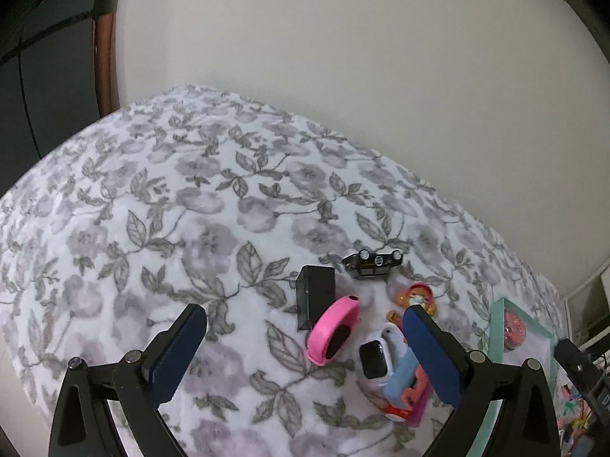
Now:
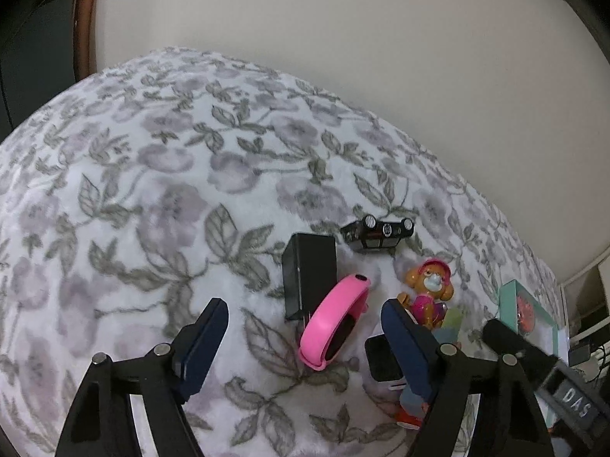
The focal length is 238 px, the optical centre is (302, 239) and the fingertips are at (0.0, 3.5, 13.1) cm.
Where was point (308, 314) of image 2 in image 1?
[313, 324]
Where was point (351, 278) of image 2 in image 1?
[345, 298]
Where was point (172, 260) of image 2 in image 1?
[212, 284]
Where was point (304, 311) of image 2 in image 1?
[311, 322]
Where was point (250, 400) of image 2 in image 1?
[269, 388]
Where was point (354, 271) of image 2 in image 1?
[351, 293]
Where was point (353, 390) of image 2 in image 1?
[348, 385]
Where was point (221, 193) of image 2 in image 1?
[247, 232]
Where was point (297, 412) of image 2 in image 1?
[304, 399]
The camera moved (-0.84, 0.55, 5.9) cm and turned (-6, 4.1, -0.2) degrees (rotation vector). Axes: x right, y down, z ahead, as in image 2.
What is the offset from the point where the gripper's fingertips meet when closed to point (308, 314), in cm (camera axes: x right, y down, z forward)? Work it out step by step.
Match in image 1: (313, 324)
Lens distortion: too large to triangulate
Depth by eye ≈ 13.3 cm
Right of the camera ≈ 0.4 cm
Down from the camera ≈ 4.4 cm
Offset = (right, down, depth) - fingertips = (0.4, 4.4, 13.3) - (0.0, 3.5, 13.1) = (0.4, 0.9, 0.2) cm
Would closing now pinch that exact spot? yes
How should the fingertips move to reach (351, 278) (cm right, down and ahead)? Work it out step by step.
Match in image 1: (345, 298)
Lens distortion: small
With the camera's turn undone = (345, 298) rotated by (6, -4.1, 0.2) degrees = (327, 272)
Shift in x = 327 - 351 = -24 px
Pixels from centre = 327 - 302 = 25 px
Depth = (focal length × move right - pixels from centre × move ahead) / shift = (238 × (-0.84) - 25 × 5.9) / (-24) = (-199.92 - 147.5) / (-24) = -347.42 / (-24) = 14.5 cm
Right of the camera = (x - centre x) × depth / focal length = (351 - 302) × 14.5 / 238 = 3.0 cm
Down from the camera = (y - centre y) × depth / focal length = (278 - 239) × 14.5 / 238 = 2.4 cm
Offset = (right, down, depth) - fingertips = (3.0, 2.4, 14.5) - (0.0, 3.5, 13.1) = (3.0, -1.1, 1.4) cm
Would closing now pinch that exact spot? no
